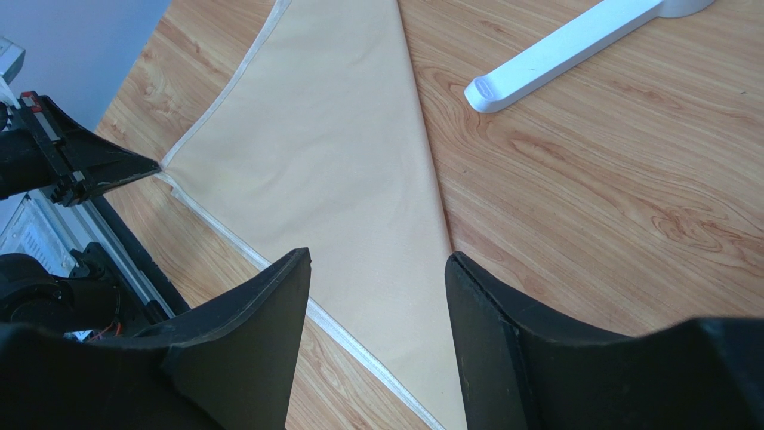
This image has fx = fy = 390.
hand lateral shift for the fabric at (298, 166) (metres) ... 0.088 to the left
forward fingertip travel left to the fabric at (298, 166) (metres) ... 0.234
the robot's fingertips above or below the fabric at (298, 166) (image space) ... below
